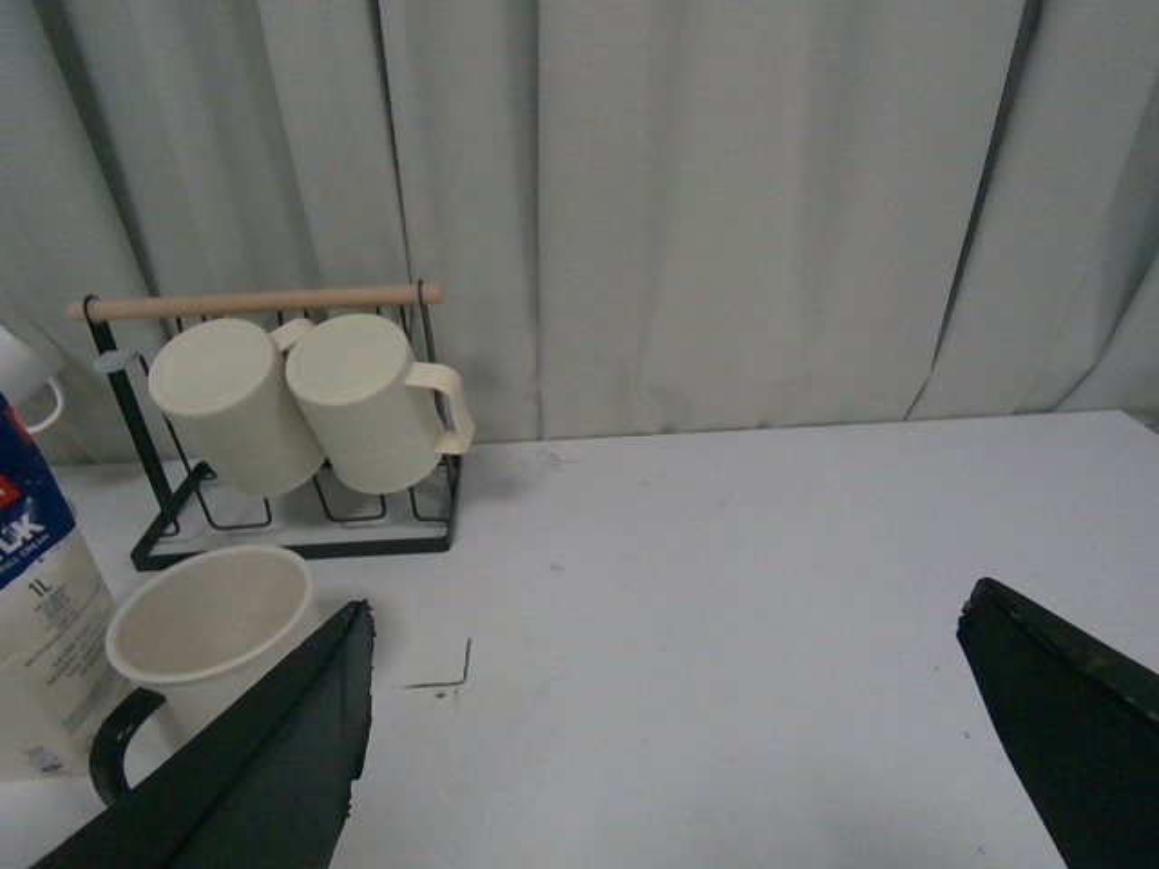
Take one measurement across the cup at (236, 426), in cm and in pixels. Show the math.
Physical span ~ 11.2 cm
Edges: (226, 318), (243, 491)
Apparent span = sqrt((243 - 226)**2 + (491 - 318)**2) = 174 px
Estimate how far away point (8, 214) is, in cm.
48.7
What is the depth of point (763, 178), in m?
0.511
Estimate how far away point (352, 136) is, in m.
0.470
